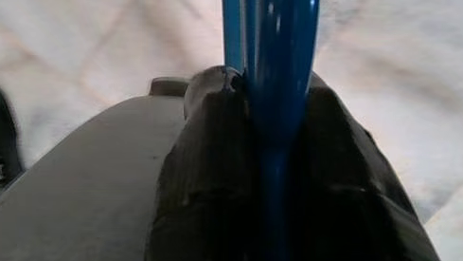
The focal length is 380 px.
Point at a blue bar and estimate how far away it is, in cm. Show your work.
Location: (277, 95)
Edge pixels: (247, 76), (308, 80)
Apparent size = √((308 - 247)² + (80 - 76)²) = 61 px
True size ≈ 1.1 cm
Depth = focal length · true size / apparent size = 380 · 1.1 / 61 = 6.9 cm
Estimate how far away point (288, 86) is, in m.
0.063
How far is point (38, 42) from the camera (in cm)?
60.2
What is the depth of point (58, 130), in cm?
62.2
